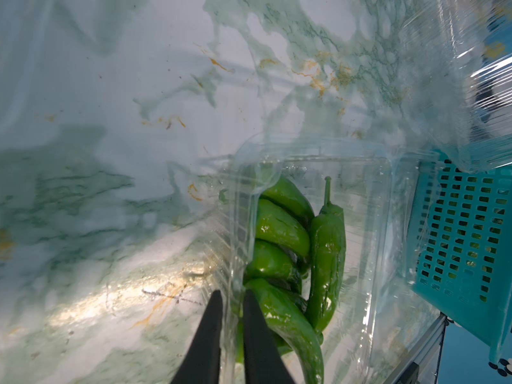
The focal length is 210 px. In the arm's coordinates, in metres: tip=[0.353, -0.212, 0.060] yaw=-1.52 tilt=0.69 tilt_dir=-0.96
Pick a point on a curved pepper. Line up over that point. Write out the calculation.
Curved pepper: at (328, 234)
Going straight down, the gripper lands at: (184, 258)
Gap right in the picture ≈ 0.084 m
Gap up in the picture ≈ 0.011 m
Picture right, in the arm's axes = (cos(yaw), sin(yaw)) = (cos(-1.52), sin(-1.52)) = (0.051, -0.999)
Picture up, in the arm's axes = (-sin(yaw), cos(yaw)) = (0.999, 0.051)
Move = gap right × picture right + gap up × picture up = 0.084 × (0.051, -0.999) + 0.011 × (0.999, 0.051) = (0.015, -0.083) m
New position = tip + move = (0.353, -0.212) + (0.015, -0.083) = (0.368, -0.295) m
Length of the move = √(0.015² + (-0.083)²) = 0.084 m
Already lined up (within 0.02 m)? 0.084 ≥ 0.02, so no
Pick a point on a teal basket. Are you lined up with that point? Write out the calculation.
Teal basket: at (466, 219)
Going straight down, the gripper lands at: (184, 258)
Gap right in the picture ≈ 0.349 m
Gap up in the picture ≈ -0.020 m (as if seen from straight overhead; perspective puts the point's pixel above the landing spot)
Picture right, in the arm's axes = (cos(yaw), sin(yaw)) = (cos(-1.52), sin(-1.52)) = (0.051, -0.999)
Picture up, in the arm's axes = (-sin(yaw), cos(yaw)) = (0.999, 0.051)
Move = gap right × picture right + gap up × picture up = 0.349 × (0.051, -0.999) + (-0.020) × (0.999, 0.051) = (-0.002, -0.350) m
New position = tip + move = (0.353, -0.212) + (-0.002, -0.350) = (0.351, -0.562) m
Length of the move = √((-0.002)² + (-0.350)²) = 0.350 m
Lined up (within 0.02 m)? 0.350 ≥ 0.02, so no
